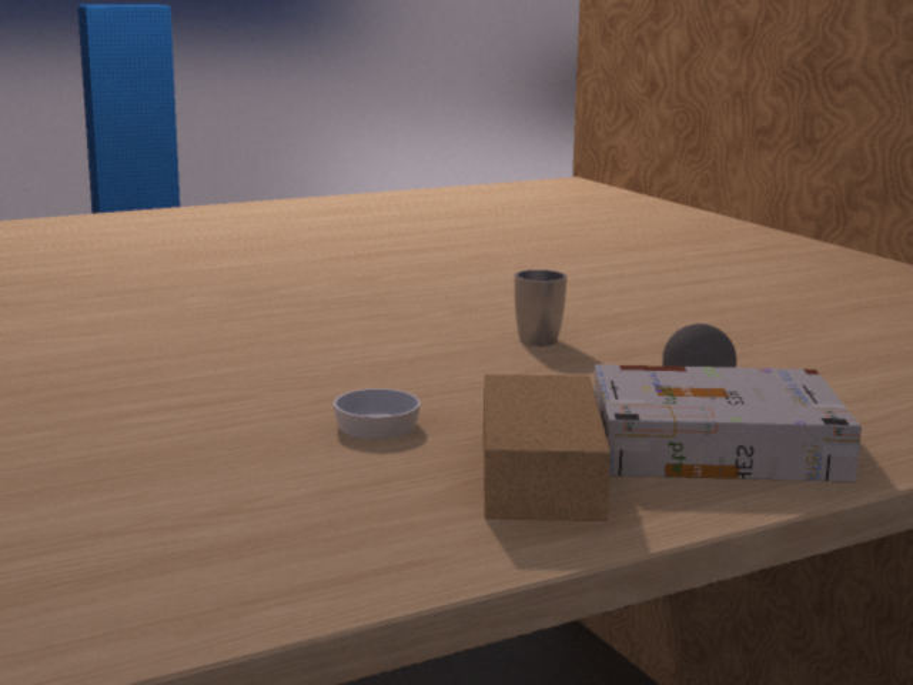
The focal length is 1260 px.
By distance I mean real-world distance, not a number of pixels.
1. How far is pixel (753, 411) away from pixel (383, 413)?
10.4 inches.
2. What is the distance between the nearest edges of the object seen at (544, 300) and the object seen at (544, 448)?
8.3 inches.
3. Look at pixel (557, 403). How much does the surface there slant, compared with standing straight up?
90 deg.
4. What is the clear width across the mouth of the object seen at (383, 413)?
2.3 inches.
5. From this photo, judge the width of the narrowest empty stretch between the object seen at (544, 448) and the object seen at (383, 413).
1.8 inches.
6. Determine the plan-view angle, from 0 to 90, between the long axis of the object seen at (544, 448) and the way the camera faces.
1 deg.
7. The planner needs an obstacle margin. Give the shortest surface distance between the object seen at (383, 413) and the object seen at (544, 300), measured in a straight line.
8.0 inches.
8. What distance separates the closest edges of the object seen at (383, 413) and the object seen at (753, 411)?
5.0 inches.
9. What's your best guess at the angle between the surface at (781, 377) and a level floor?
0 deg.
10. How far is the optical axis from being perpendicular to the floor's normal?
17 deg.
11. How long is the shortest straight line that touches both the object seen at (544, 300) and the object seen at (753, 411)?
6.7 inches.
